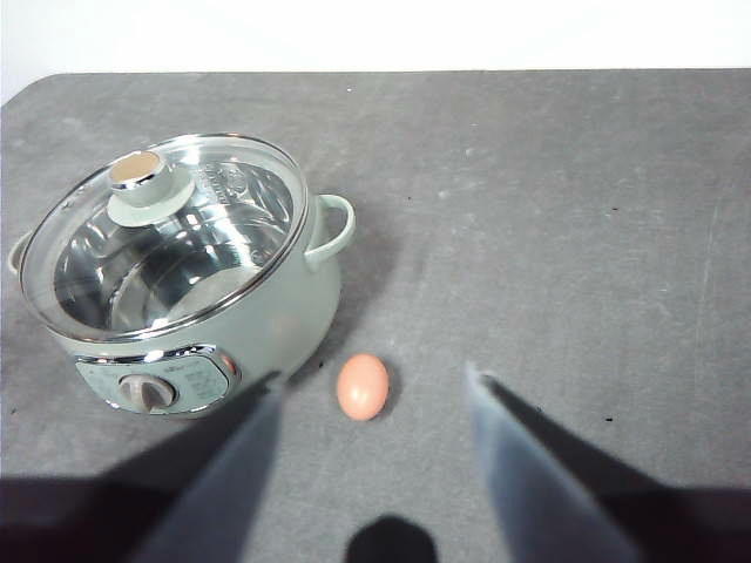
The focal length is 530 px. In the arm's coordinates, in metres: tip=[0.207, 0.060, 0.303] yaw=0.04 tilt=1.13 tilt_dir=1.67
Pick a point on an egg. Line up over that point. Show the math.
Egg: pixel (364, 375)
Spot straight below the gripper: below the image
Gap right in the image ≈ -0.047 m
Gap up in the image ≈ 0.166 m
Image right, in the arm's axes = (cos(yaw), sin(yaw)) = (cos(0.04), sin(0.04)) = (0.999, 0.040)
Image up, in the arm's axes = (-sin(yaw), cos(yaw)) = (-0.040, 0.999)
Move = gap right × image right + gap up × image up = -0.047 × (0.999, 0.040) + 0.166 × (-0.040, 0.999) = (-0.054, 0.164) m
Goal = tip + move = (0.207, 0.060) + (-0.054, 0.164) = (0.153, 0.224) m
Distance to move = √((-0.054)² + 0.164²) = 0.173 m
Already lined up (within 0.02 m)? 0.173 ≥ 0.02, so no
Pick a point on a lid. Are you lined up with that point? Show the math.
Lid: pixel (181, 225)
Spot straight below the gripper: below the image
Gap right in the image ≈ -0.223 m
Gap up in the image ≈ 0.315 m
Image right, in the arm's axes = (cos(yaw), sin(yaw)) = (cos(0.04), sin(0.04)) = (0.999, 0.040)
Image up, in the arm's axes = (-sin(yaw), cos(yaw)) = (-0.040, 0.999)
Move = gap right × image right + gap up × image up = -0.223 × (0.999, 0.040) + 0.315 × (-0.040, 0.999) = (-0.235, 0.306) m
Goal = tip + move = (0.207, 0.060) + (-0.235, 0.306) = (-0.028, 0.366) m
Distance to move = √((-0.235)² + 0.306²) = 0.386 m
Lined up (within 0.02 m)? 0.386 ≥ 0.02, so no
